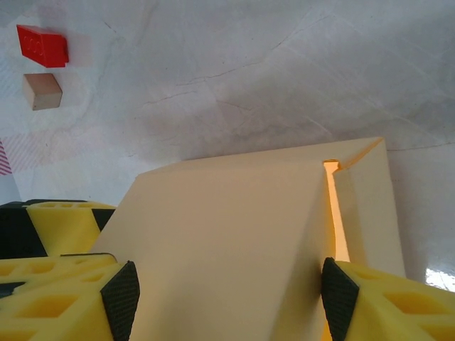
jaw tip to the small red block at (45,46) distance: 29.9 cm.
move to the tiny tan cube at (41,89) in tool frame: Left: 21.2 cm / up: 1.7 cm / forward: 25.7 cm.
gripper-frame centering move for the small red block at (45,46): Left: 18.0 cm / up: 6.3 cm.
